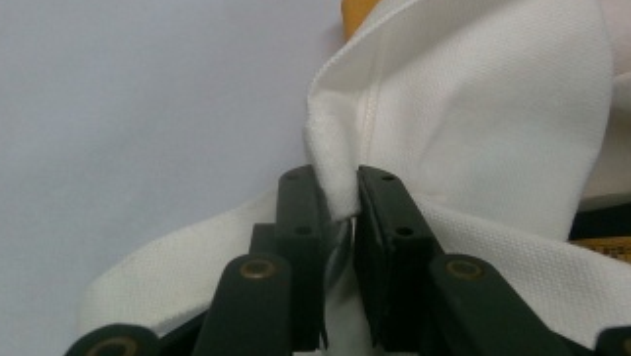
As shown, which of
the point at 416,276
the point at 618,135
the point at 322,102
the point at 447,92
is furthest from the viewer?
the point at 618,135

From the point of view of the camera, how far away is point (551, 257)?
0.089 meters

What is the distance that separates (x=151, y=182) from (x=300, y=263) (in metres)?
0.104

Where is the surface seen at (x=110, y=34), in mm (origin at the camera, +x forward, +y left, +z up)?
(175, 86, 61)

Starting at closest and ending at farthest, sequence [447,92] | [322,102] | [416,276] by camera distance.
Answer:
[416,276]
[322,102]
[447,92]

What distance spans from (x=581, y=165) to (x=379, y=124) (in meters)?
0.067

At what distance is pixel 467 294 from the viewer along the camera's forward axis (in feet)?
0.221

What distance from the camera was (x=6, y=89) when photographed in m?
0.161

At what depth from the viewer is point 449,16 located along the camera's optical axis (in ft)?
0.465

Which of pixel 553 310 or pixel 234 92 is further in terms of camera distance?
pixel 234 92

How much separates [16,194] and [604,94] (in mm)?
209

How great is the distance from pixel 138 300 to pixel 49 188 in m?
0.090

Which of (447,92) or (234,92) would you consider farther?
(234,92)

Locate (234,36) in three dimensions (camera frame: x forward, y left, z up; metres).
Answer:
(0.186, 0.036, 0.063)

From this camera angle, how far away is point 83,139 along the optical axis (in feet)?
0.531

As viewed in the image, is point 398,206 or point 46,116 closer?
point 398,206

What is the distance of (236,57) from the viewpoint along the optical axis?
7.22 inches

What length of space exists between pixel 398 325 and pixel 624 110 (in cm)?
13.0

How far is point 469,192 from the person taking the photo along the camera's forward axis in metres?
0.137

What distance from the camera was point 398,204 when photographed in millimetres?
89

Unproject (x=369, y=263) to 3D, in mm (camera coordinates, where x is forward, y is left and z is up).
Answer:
(88, -11, -18)

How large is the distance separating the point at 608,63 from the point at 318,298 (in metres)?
0.131

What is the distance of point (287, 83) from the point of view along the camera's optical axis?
0.607ft
